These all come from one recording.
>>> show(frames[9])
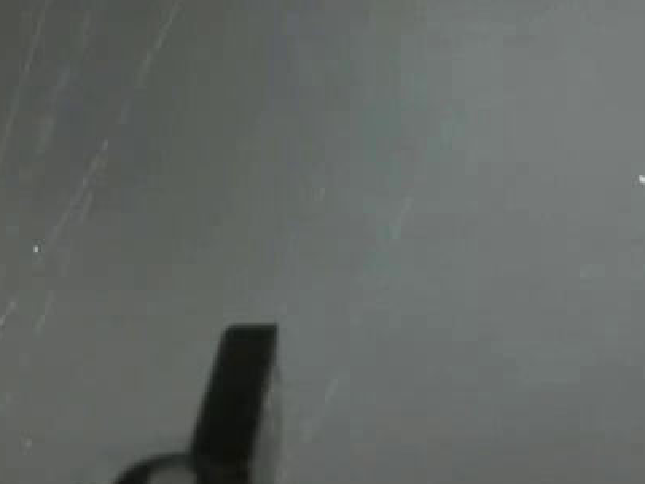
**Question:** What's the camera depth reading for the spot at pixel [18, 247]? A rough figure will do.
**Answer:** around 327 mm

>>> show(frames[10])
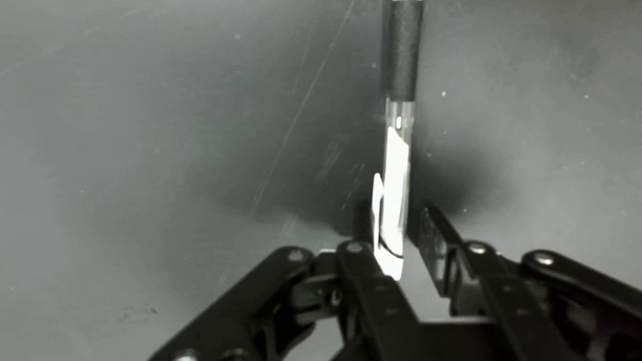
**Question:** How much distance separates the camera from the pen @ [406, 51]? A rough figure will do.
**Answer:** around 144 mm

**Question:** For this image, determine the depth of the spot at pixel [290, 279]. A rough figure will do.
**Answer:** around 110 mm

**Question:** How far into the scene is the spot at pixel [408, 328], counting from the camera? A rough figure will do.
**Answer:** around 83 mm

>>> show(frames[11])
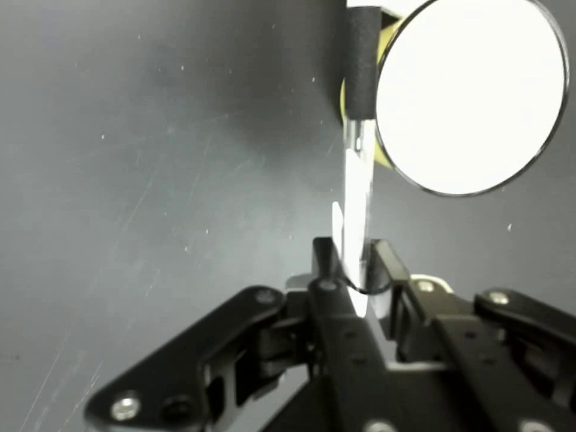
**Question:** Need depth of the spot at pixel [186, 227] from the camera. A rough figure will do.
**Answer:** around 295 mm

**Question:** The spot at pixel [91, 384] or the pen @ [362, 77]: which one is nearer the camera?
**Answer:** the pen @ [362, 77]

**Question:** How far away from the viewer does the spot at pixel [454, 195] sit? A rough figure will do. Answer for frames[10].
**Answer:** around 169 mm

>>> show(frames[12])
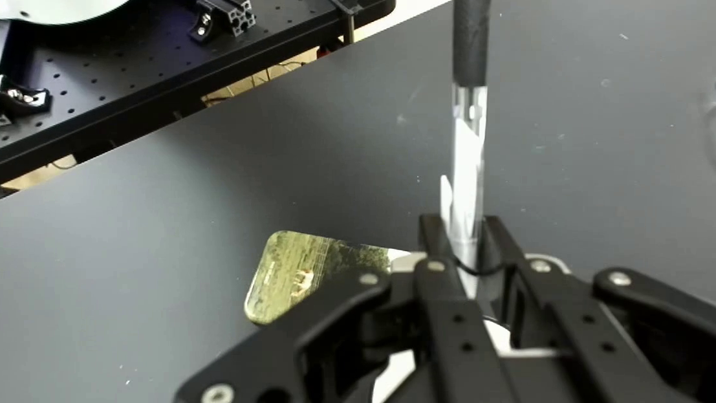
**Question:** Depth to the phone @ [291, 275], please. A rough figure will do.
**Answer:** around 358 mm

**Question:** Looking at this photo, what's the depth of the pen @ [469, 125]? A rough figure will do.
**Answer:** around 145 mm

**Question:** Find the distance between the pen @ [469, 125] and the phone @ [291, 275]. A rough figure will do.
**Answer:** around 242 mm

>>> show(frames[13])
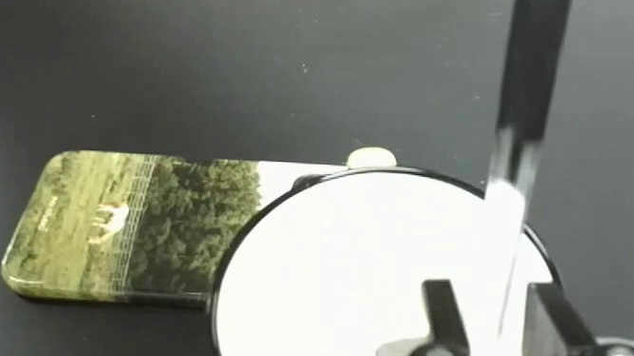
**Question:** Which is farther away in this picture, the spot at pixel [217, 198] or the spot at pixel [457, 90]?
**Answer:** the spot at pixel [457, 90]

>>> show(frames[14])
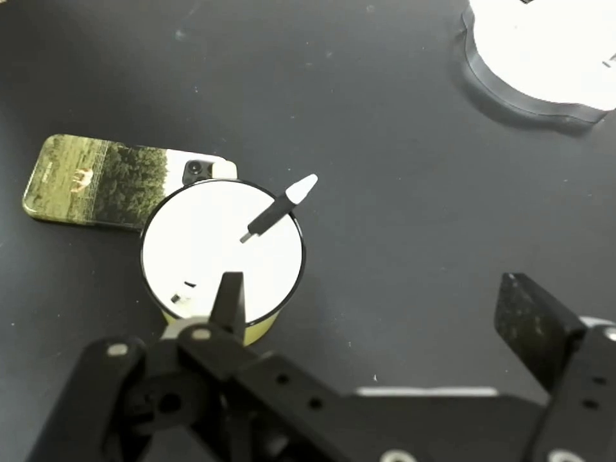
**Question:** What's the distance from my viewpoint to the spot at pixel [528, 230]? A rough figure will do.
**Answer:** around 421 mm

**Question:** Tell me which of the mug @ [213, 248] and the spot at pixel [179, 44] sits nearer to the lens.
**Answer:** the mug @ [213, 248]

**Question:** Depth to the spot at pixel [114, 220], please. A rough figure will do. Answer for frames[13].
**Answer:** around 300 mm

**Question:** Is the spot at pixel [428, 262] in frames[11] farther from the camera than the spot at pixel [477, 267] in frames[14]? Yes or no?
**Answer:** no

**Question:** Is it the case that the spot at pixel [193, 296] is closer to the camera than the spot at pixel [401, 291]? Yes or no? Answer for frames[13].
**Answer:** no

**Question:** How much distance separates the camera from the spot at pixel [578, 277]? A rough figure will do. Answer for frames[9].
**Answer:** around 338 mm

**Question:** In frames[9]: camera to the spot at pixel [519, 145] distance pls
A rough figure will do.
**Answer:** around 319 mm

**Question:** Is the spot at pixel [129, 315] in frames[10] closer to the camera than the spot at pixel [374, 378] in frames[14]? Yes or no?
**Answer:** yes

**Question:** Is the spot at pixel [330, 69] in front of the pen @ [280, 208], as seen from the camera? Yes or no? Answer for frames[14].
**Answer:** no

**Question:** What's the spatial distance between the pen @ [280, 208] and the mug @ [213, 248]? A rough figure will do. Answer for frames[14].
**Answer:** around 47 mm

